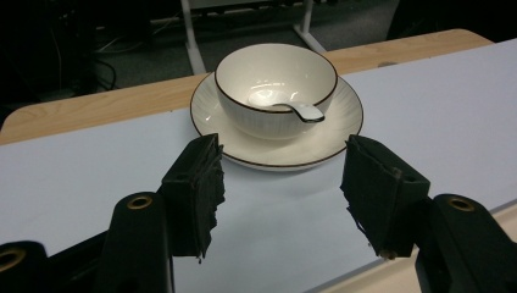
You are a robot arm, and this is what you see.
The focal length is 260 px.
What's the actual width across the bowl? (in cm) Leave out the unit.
10.6
